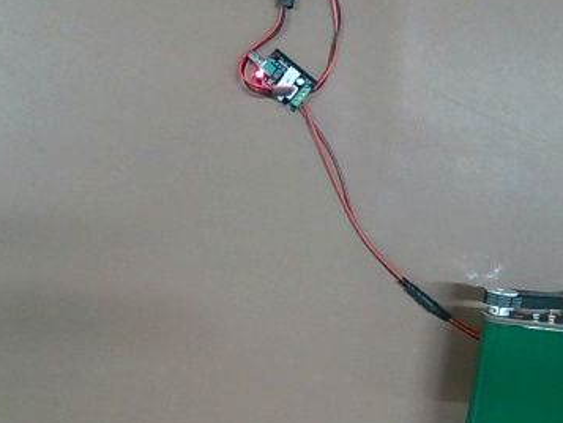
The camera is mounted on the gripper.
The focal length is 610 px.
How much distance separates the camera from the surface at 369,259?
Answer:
0.584 meters or so.
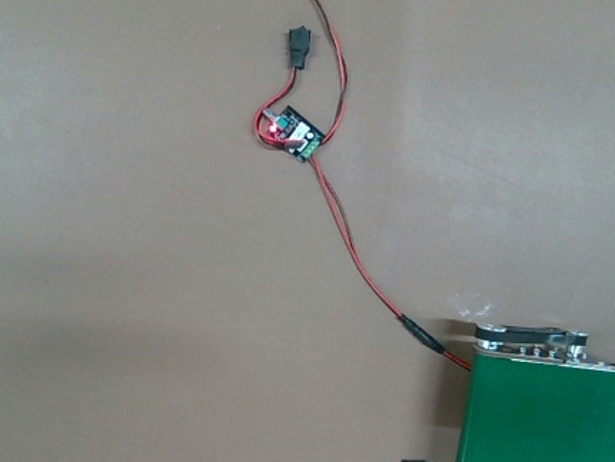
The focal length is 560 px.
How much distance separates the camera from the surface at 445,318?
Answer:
0.590 meters or so.
